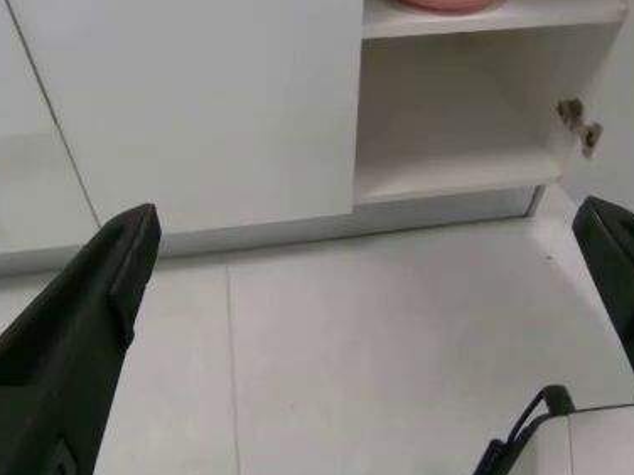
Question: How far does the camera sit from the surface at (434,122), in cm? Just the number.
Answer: 102

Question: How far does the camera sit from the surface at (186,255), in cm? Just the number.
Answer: 95

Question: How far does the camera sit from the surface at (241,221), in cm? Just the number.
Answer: 85

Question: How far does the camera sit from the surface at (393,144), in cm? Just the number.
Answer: 98

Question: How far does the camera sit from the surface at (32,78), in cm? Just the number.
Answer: 66

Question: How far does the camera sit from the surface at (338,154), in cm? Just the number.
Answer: 80

